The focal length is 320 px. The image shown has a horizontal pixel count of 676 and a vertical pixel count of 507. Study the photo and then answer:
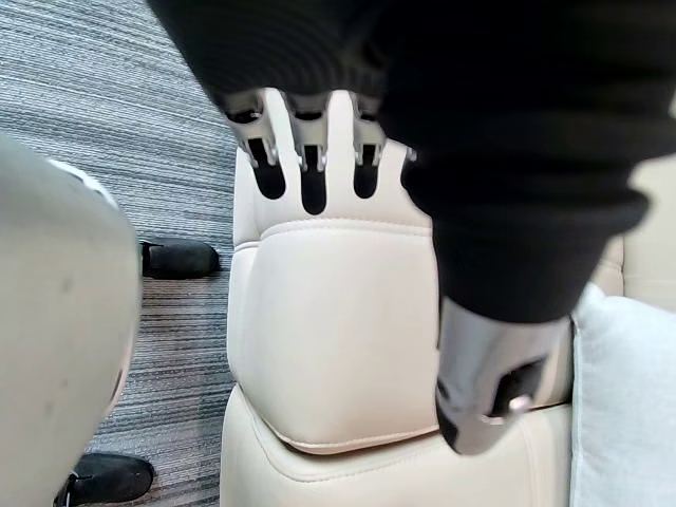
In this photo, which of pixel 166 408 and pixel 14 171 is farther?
pixel 166 408

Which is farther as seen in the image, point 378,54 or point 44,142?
point 44,142

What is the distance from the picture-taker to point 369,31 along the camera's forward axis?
5.4 centimetres

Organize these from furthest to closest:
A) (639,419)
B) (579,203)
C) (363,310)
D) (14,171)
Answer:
1. (639,419)
2. (363,310)
3. (14,171)
4. (579,203)

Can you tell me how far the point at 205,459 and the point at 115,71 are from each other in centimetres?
69.8

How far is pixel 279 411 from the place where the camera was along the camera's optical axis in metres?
0.279

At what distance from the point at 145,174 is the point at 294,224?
42.5 centimetres

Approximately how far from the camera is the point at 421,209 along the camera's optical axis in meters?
0.064

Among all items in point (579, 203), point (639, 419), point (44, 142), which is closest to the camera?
point (579, 203)

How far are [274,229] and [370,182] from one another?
15.1 centimetres

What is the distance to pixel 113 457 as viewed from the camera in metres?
0.502

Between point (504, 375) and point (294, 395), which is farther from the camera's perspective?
point (294, 395)

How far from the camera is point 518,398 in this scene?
0.225ft

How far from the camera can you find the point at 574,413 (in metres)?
0.419

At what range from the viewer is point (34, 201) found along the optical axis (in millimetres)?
148

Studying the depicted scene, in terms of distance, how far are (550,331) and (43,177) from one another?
0.224 m

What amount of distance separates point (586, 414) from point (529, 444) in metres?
0.110

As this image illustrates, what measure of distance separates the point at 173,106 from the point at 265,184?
0.566m

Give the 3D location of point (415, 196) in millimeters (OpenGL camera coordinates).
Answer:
(14, 13, -64)

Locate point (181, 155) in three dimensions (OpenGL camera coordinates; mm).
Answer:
(-304, 194, -585)

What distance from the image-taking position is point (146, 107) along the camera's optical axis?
0.568m

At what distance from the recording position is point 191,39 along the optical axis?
6.2 cm

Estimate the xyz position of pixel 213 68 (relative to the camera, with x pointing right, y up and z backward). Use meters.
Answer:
(-0.029, 0.041, -0.068)
